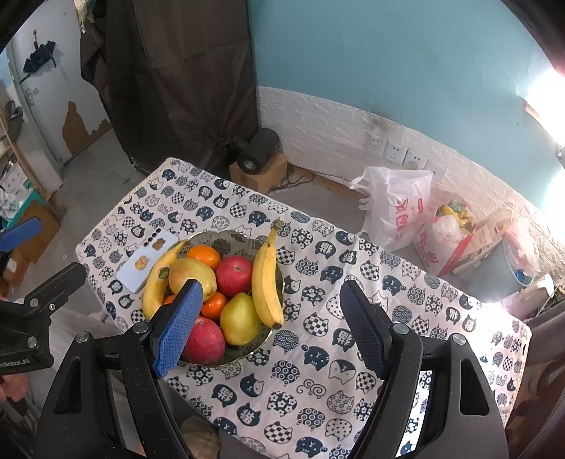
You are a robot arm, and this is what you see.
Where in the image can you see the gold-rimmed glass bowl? No gold-rimmed glass bowl in view.
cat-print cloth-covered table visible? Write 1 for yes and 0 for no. 1
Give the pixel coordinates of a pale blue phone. x=146, y=262
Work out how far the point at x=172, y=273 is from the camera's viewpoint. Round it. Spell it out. Twelve inches.
